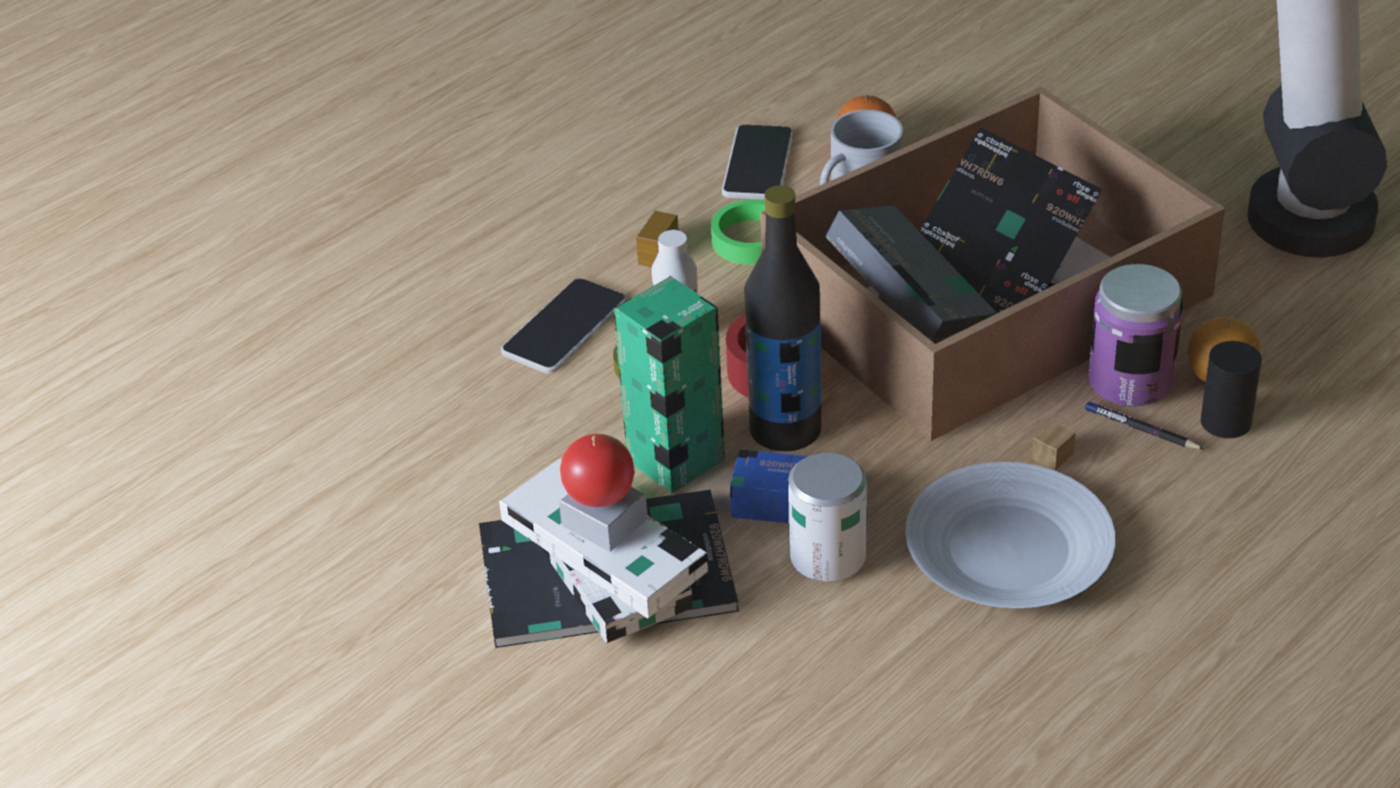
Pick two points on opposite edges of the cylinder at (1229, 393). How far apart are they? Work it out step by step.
Physical size: about 10.1 cm
Endpoints: (1224, 437), (1237, 341)
Size in the image = sqrt((1237 - 1224)^2 + (437 - 341)^2) = 97 px
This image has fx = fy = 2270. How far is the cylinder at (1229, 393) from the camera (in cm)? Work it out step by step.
Depth = focal length * physical size / size in the image = 2270 * 10.1 / 97 = 236.4 cm
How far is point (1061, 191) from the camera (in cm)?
248.9
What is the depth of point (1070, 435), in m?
2.307
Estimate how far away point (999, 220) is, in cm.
246.8
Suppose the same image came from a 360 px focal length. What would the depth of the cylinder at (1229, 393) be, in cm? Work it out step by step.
Depth = focal length * physical size / size in the image = 360 * 10.1 / 97 = 37.5 cm
